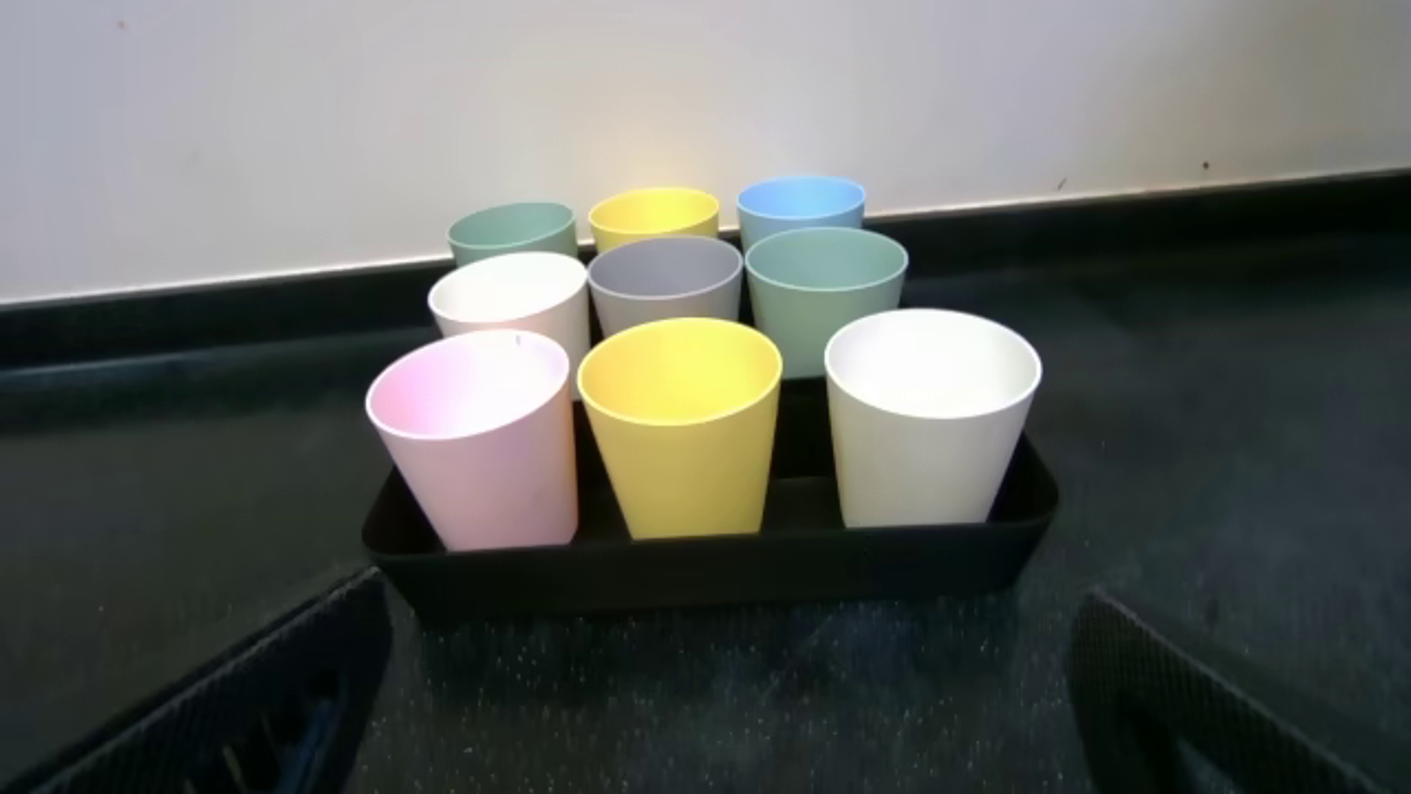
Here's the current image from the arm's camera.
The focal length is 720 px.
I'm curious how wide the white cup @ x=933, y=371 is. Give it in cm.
6.5 centimetres

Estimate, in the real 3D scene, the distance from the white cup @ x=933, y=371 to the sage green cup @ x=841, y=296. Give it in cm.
5.5 centimetres

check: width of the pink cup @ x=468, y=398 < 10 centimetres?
Yep

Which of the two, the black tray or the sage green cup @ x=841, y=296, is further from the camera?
The sage green cup

